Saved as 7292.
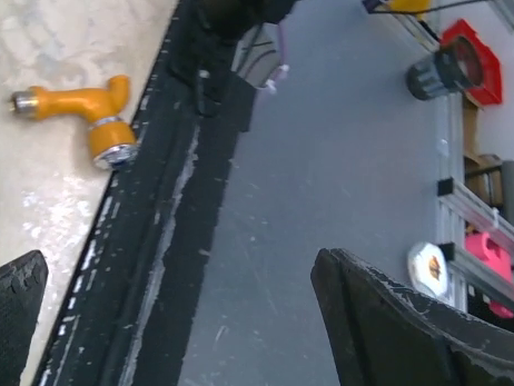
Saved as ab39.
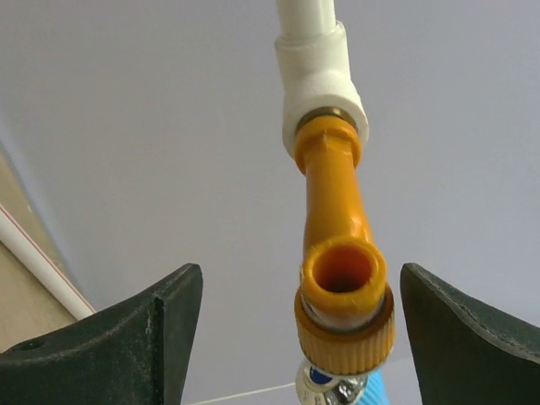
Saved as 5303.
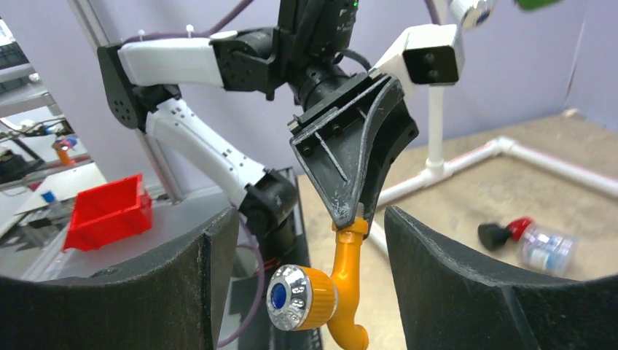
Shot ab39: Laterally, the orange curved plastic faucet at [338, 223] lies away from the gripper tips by 11 millimeters right.
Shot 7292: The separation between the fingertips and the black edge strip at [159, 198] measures 287 millimeters.
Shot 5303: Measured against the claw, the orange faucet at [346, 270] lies right.
